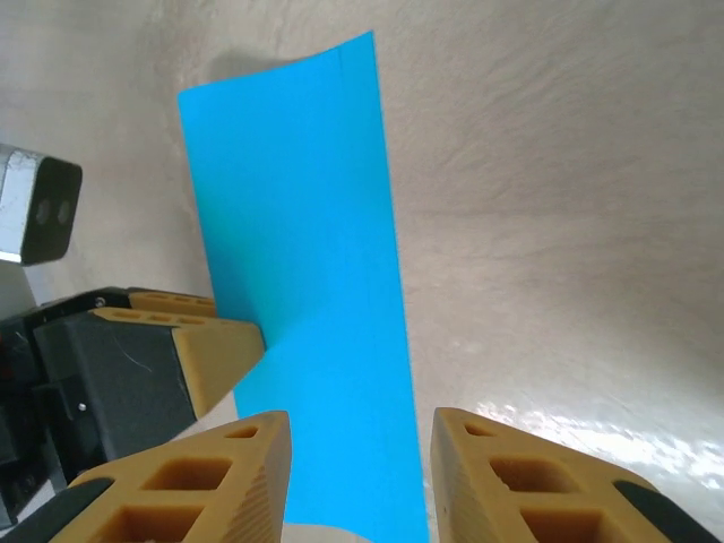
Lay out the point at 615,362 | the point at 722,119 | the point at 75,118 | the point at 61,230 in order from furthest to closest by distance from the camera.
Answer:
the point at 75,118
the point at 61,230
the point at 615,362
the point at 722,119

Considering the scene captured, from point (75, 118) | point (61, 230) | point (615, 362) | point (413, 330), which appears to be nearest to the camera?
point (615, 362)

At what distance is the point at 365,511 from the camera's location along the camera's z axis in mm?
191

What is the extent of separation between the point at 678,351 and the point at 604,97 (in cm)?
5.8

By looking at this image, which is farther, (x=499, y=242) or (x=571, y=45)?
(x=499, y=242)

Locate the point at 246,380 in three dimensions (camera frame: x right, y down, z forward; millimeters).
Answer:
(-53, 53, 209)

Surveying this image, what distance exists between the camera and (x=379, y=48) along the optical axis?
5.28 inches

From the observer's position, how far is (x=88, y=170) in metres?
0.36

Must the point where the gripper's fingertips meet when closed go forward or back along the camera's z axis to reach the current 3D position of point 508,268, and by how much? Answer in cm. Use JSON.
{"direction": "forward", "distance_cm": 2.7}

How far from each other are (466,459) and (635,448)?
65mm

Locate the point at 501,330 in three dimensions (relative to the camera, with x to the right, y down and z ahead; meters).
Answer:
(0.041, 0.018, 0.127)

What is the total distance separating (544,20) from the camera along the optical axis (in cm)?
10.1

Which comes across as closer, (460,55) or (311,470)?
(460,55)

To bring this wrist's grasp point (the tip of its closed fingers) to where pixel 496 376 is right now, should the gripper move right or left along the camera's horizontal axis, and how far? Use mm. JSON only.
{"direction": "right", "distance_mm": 40}

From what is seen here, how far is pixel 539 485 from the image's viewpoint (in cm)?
7.3

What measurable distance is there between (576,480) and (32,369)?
0.577 ft

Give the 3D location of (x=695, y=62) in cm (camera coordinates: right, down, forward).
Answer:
(6.4, -3.9, 8.5)

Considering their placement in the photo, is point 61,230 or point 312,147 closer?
point 312,147

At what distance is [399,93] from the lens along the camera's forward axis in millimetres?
133

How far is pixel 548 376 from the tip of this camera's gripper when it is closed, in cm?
5.7

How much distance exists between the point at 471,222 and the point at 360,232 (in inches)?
1.72

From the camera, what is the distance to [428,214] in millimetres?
135

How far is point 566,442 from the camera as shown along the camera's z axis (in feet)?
0.40

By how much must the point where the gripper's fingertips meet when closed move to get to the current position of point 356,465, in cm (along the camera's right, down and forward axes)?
(-0.2, 4.9, 9.3)

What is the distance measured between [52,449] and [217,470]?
125mm

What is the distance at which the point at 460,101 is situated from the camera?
0.393 ft

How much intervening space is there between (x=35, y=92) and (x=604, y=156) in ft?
1.65
